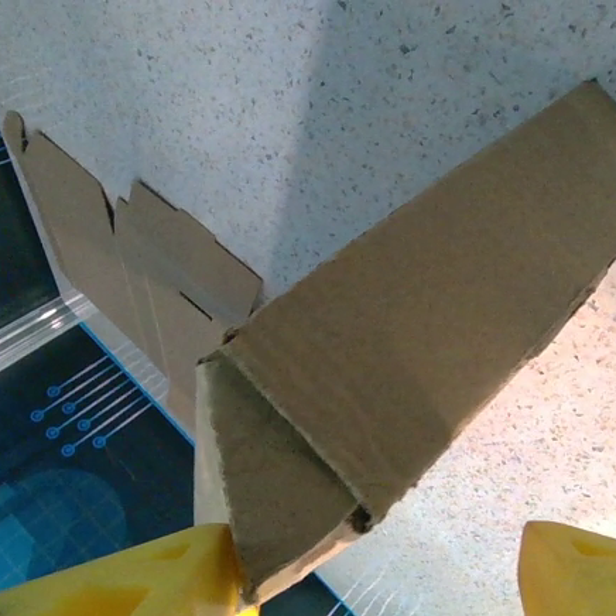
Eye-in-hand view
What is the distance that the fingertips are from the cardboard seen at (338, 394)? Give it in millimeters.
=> 27
